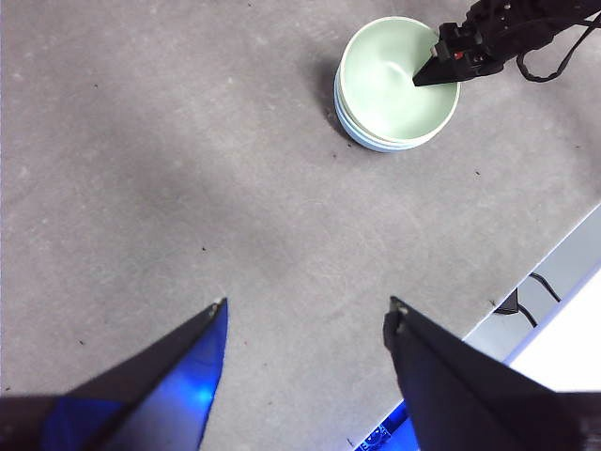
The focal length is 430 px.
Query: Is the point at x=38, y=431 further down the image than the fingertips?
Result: Yes.
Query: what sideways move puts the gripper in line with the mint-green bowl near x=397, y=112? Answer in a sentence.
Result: The lateral offset of the mint-green bowl from the gripper fingertips is 10.7 cm to the right.
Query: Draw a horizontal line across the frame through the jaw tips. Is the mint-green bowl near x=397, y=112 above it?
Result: Yes.
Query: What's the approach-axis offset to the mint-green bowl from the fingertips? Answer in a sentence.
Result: The remaining forward travel before the fingers are even with the mint-green bowl is 42.4 cm.
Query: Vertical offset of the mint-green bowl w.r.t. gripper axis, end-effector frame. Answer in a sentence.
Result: On the wrist cam picture, the mint-green bowl is away from where the fingers aim, vertically, by 2.0 cm up.
